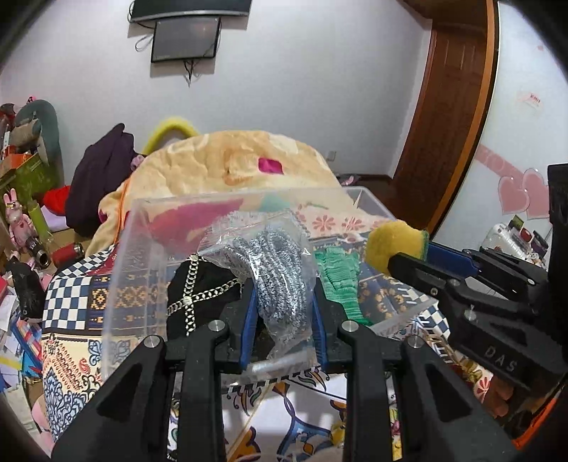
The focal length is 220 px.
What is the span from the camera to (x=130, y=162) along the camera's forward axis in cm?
63.0

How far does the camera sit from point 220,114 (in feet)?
4.186

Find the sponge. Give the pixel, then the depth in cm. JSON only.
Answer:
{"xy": [394, 245], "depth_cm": 13.1}

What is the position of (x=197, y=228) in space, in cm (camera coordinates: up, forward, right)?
(0.1, 21.3, -8.9)

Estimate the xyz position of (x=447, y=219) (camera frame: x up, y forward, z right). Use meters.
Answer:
(0.065, 1.134, 1.065)

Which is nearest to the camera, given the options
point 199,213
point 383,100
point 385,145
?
point 199,213

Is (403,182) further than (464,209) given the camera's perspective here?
Yes

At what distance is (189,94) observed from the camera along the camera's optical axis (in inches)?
43.43

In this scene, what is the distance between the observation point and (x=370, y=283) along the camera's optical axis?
23.7 cm

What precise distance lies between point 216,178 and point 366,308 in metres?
0.566

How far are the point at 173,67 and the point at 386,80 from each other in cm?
174.4

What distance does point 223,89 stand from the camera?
1172 millimetres

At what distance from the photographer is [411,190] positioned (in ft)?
6.535

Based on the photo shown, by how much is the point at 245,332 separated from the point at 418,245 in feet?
0.398

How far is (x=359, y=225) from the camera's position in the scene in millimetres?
273

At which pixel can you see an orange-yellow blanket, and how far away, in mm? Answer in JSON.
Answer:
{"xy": [231, 167], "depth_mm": 651}

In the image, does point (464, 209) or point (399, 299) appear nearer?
point (399, 299)

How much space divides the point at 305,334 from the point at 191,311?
3.52 inches

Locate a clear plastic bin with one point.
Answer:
(142,256)

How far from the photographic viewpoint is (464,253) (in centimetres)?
11.7
